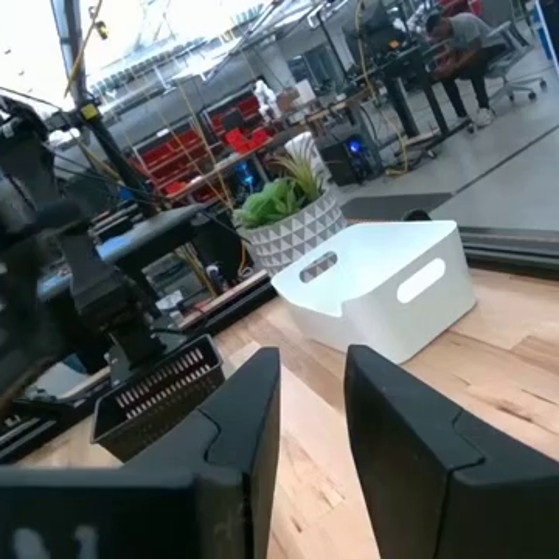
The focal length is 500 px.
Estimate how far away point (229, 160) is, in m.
3.854
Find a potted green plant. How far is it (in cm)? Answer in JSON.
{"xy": [289, 216], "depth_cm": 72.0}
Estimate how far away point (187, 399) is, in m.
0.547
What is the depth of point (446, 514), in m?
0.063
